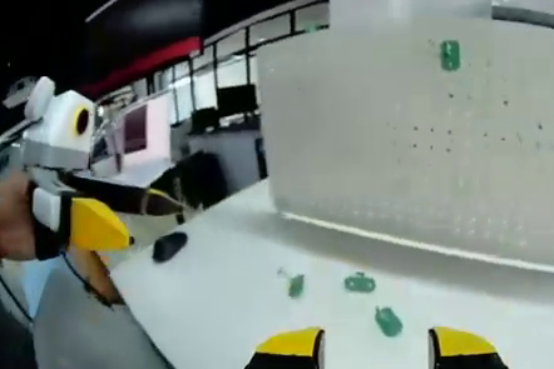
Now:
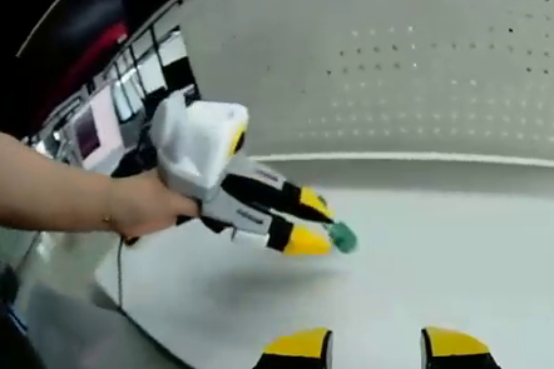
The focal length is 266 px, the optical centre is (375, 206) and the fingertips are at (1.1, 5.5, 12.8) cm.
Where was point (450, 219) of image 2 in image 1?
[476, 316]
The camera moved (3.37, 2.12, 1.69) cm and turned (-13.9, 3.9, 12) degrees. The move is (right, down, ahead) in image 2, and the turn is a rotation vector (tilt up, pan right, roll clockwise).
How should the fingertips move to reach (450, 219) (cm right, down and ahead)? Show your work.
In image 1: (476, 316)
Lens distortion: too large to triangulate
Depth ≈ 30.8 cm
Right of the camera ≈ 8.9 cm
Down from the camera ≈ 1.6 cm
Offset = (right, down, depth) - fingertips = (8.9, 1.6, 30.8) - (1.1, 5.5, 12.8) = (7.8, -3.9, 18.0) cm
Would closing now pinch that exact spot? no
